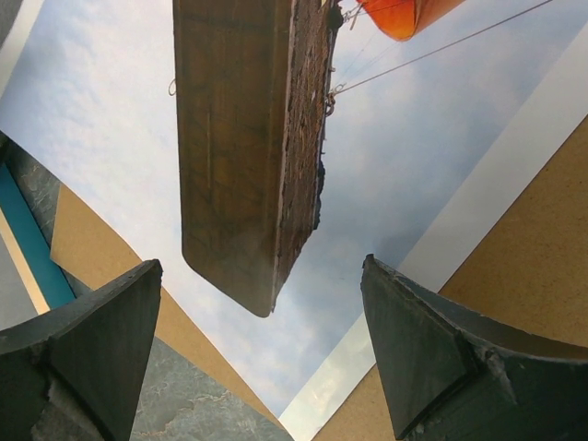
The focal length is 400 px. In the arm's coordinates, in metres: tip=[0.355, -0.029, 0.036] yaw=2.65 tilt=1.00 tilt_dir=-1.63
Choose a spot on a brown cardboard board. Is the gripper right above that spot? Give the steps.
Brown cardboard board: pixel (556, 276)
Spot straight below the gripper: (293, 261)
Gap right in the picture ≈ 0.091 m
Gap up in the picture ≈ 0.001 m
Picture right, in the arm's axes = (cos(yaw), sin(yaw)) = (cos(2.65), sin(2.65)) = (-0.882, 0.472)
Picture up, in the arm's axes = (-sin(yaw), cos(yaw)) = (-0.472, -0.882)
Move = gap right × picture right + gap up × picture up = 0.091 × (-0.882, 0.472) + 0.001 × (-0.472, -0.882) = (-0.081, 0.042) m
Target = tip + move = (0.355, -0.029) + (-0.081, 0.042) = (0.274, 0.013) m
Length of the move = √((-0.081)² + 0.042²) = 0.091 m
Lined up (within 0.02 m)? 0.091 ≥ 0.02, so no
